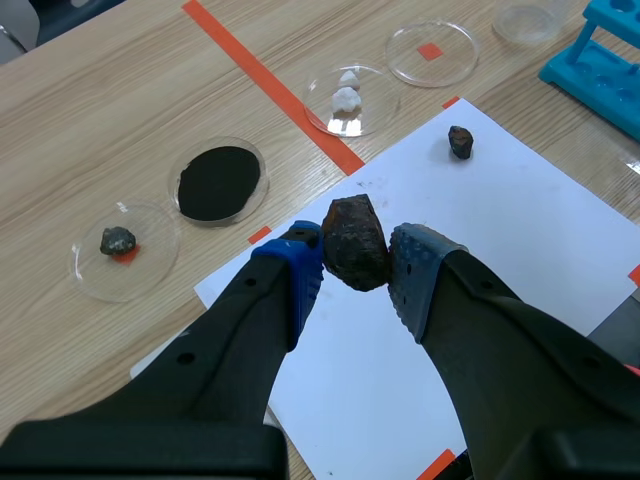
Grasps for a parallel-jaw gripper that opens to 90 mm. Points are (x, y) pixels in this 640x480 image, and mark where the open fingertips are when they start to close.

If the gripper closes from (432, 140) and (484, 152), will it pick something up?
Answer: Yes

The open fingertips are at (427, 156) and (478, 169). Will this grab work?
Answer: No

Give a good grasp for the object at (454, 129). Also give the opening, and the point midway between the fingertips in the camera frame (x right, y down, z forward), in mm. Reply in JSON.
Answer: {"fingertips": [[433, 140], [483, 152]], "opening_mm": 44, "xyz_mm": [117, -88, 341]}

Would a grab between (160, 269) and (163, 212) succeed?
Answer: No

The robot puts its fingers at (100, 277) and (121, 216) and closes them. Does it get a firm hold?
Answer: Yes

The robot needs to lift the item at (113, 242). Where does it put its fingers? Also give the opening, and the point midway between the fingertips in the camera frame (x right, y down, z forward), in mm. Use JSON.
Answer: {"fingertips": [[101, 268], [142, 225]], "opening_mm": 49, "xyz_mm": [-171, 0, 332]}

